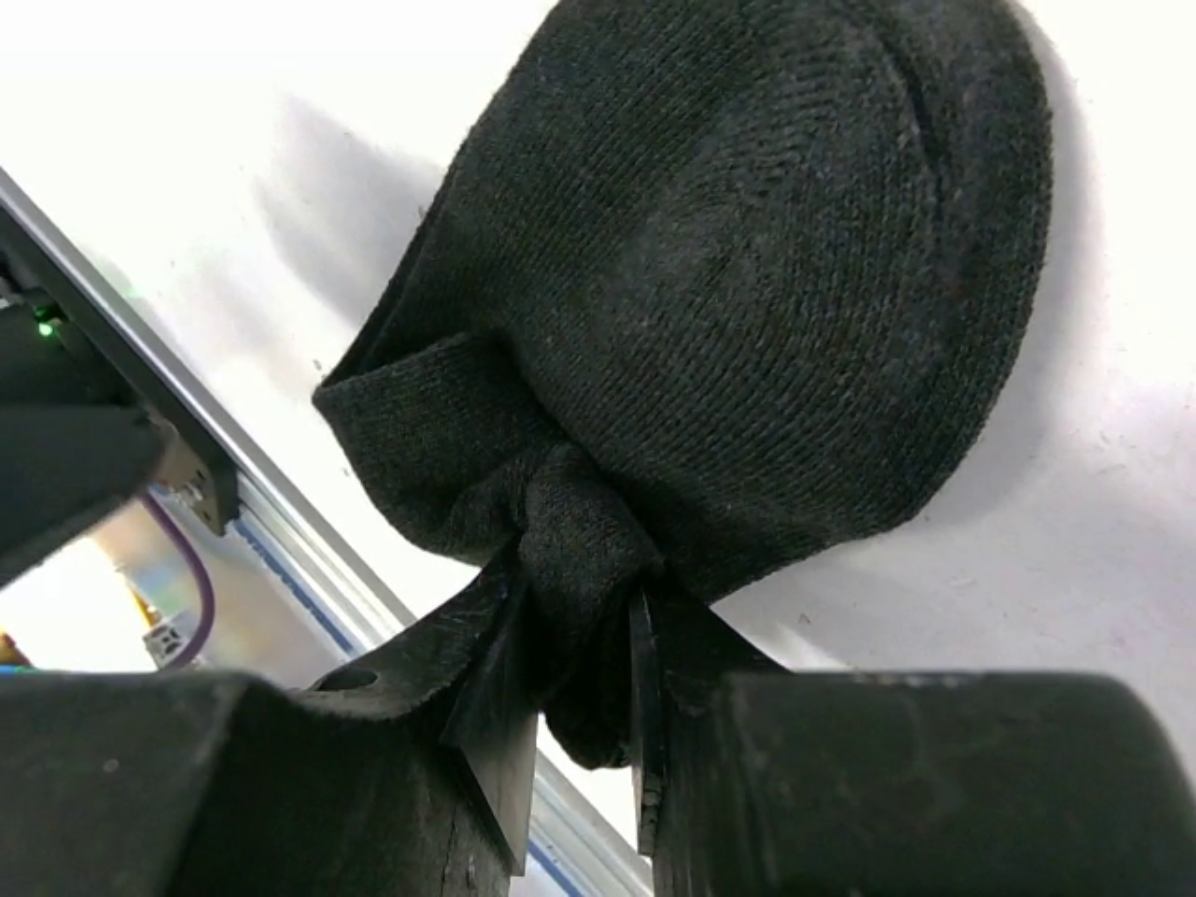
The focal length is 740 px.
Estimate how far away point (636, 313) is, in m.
0.105
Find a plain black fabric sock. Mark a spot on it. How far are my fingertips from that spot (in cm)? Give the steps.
Where the fingertips would meet: at (586, 536), depth ≈ 14.9 cm
Plain black fabric sock: at (692, 335), depth ≈ 9.8 cm
Forward = object depth − fingertip depth = 9.8 − 14.9 = -5.1 cm
Right of the fingertips ≈ 1.6 cm
Down from the fingertips ≈ -3.3 cm
Distance = √(forward² + right² + down²) = √((-5.1)² + 1.6² + (-3.3)²) = 6.3 cm
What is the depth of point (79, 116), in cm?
22.7
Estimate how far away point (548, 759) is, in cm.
26.4
